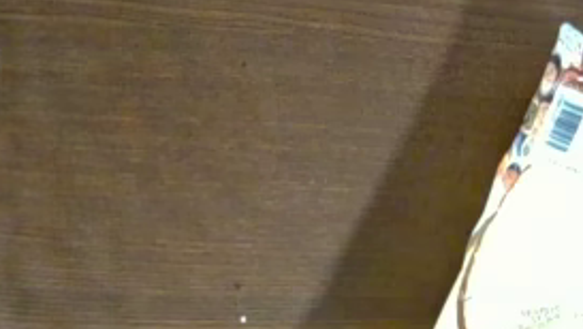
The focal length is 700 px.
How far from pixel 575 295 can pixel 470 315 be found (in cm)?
5.2

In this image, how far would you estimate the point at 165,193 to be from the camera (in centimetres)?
33.1

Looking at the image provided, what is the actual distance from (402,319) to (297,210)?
0.08 metres

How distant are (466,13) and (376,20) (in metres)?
0.04

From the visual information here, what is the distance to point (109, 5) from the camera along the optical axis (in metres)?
0.32

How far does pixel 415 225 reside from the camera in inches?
13.70

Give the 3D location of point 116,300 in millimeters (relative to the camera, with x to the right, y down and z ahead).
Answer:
(-84, 65, 332)

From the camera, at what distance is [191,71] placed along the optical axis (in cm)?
32.9

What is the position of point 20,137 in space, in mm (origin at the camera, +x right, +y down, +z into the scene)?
(-128, -13, 321)

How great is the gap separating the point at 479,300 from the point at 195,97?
0.529 ft

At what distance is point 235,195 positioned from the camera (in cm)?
33.6

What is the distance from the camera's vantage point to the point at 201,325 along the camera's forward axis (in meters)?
0.34

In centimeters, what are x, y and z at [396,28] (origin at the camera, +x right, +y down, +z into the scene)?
(5.1, -6.7, 34.0)

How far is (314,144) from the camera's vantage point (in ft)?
1.11

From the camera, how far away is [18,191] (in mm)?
323

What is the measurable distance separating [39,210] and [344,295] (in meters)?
0.15

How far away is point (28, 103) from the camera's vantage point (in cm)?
32.0

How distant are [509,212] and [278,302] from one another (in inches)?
4.60
